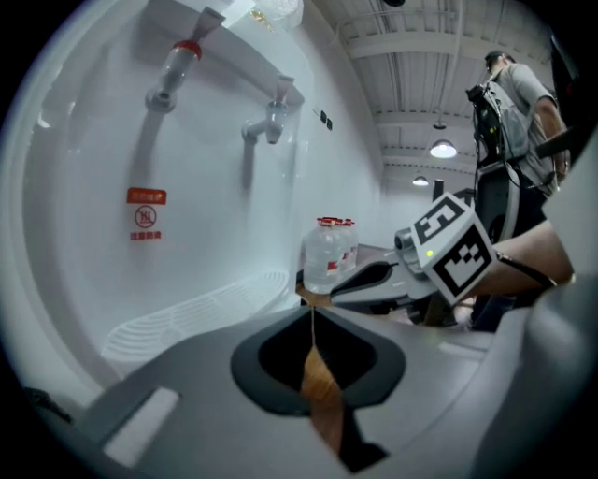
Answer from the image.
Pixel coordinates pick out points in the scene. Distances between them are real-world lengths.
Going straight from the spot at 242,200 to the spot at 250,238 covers 4.9 cm.
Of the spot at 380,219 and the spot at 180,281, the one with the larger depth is the spot at 380,219.
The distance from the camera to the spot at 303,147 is 20.0 cm.
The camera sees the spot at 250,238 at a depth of 17.8 cm.
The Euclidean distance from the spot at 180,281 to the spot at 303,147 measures 23.9 cm.
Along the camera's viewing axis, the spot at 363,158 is 195.0 cm out.
